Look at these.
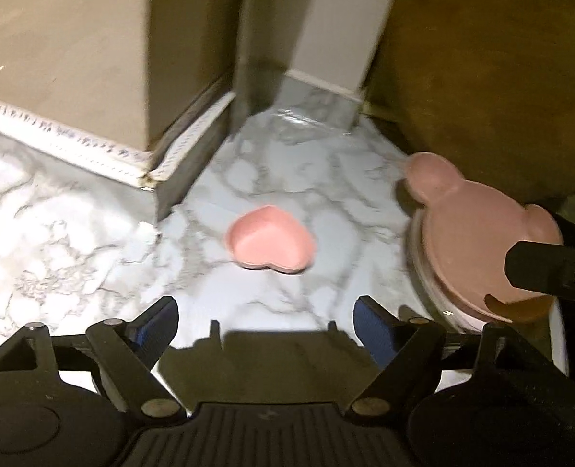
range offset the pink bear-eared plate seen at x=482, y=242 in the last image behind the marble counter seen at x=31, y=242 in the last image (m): 0.094
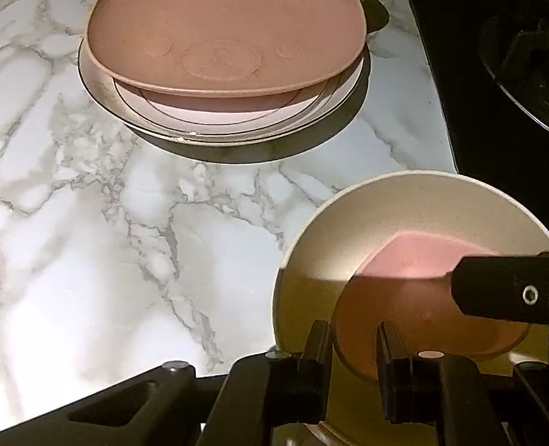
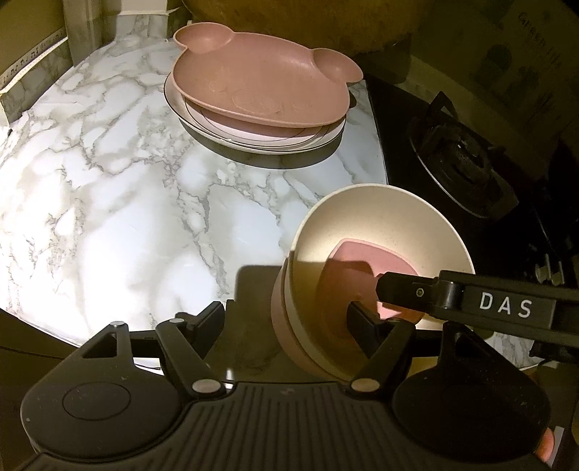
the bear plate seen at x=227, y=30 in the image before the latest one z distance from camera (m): 0.321
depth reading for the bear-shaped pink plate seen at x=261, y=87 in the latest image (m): 0.269
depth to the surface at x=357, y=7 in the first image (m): 0.339
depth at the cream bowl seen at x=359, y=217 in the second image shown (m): 0.175
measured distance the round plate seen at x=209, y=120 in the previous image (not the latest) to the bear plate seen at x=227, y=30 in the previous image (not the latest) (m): 0.086
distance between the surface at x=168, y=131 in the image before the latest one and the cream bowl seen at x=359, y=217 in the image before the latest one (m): 0.145
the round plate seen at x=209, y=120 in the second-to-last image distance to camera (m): 0.281
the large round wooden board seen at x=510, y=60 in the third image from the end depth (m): 0.302
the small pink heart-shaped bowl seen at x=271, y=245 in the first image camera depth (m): 0.321
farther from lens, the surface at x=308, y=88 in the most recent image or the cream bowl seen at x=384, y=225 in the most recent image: surface at x=308, y=88 in the most recent image
